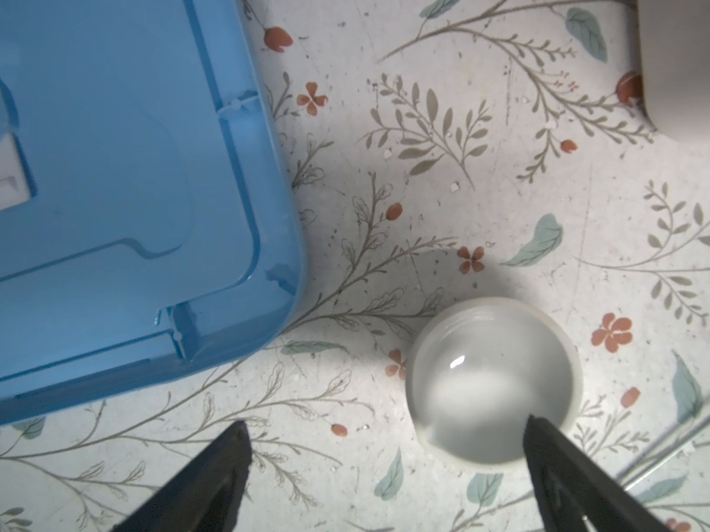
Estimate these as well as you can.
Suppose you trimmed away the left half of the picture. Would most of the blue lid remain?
No

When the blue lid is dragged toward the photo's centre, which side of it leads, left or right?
Right

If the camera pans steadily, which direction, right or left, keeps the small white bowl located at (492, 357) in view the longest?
Right

